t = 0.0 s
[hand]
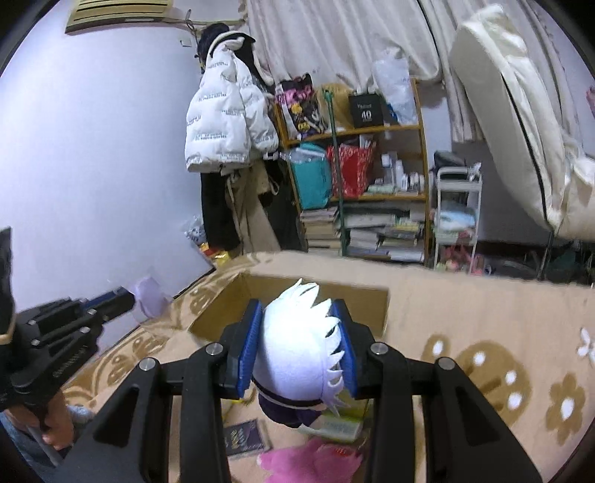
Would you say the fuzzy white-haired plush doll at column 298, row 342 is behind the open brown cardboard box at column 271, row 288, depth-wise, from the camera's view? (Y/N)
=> N.
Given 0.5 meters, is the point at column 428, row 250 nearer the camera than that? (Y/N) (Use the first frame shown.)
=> N.
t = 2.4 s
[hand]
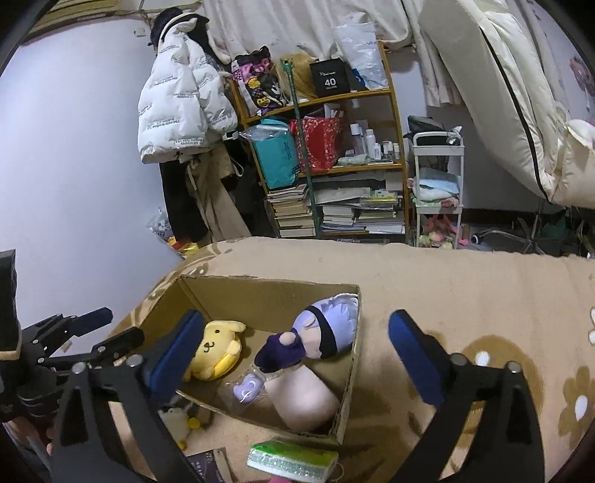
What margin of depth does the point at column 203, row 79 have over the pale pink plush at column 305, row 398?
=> 0.580 meters.
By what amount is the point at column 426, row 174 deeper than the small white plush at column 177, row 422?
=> 0.612 meters.
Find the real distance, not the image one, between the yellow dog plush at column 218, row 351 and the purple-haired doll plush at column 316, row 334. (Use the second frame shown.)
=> 0.146 meters.
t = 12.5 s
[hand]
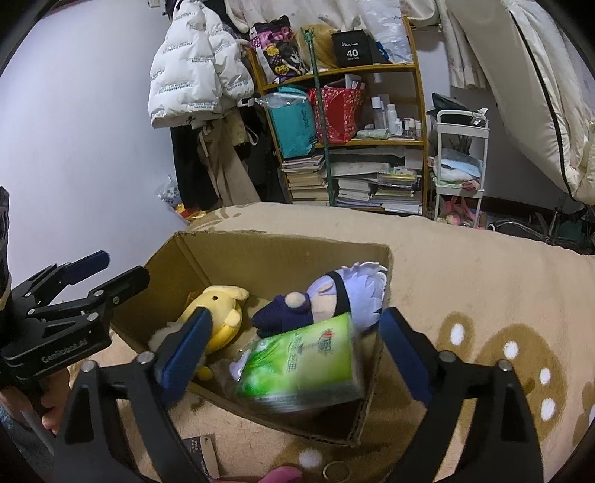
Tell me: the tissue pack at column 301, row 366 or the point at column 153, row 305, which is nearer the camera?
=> The tissue pack at column 301, row 366.
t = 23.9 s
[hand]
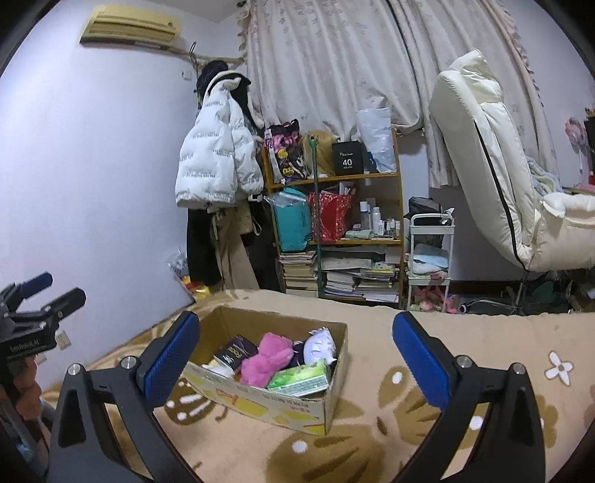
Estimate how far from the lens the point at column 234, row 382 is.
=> 0.238 meters.
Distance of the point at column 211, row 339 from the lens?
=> 0.388 meters.
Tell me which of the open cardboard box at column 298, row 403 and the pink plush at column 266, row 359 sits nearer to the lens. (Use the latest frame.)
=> The open cardboard box.
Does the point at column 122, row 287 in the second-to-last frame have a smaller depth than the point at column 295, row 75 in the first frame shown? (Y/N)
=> Y.
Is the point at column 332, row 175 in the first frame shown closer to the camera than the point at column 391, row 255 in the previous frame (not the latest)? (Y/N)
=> N.
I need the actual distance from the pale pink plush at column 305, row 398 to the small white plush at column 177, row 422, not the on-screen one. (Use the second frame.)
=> 0.177 meters.
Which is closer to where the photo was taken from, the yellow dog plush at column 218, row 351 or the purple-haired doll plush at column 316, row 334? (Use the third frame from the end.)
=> The purple-haired doll plush.
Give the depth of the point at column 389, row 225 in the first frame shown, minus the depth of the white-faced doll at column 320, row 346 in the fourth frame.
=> 0.777 meters.
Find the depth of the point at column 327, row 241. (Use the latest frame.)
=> 1.166 meters.
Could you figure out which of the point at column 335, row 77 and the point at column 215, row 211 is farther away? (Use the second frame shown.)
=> The point at column 215, row 211.
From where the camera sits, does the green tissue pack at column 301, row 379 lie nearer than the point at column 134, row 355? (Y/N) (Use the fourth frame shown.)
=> Y.
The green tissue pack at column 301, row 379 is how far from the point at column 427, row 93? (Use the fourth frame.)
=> 1.309 meters.
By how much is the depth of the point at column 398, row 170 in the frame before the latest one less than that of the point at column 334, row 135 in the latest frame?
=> 0.239 meters.
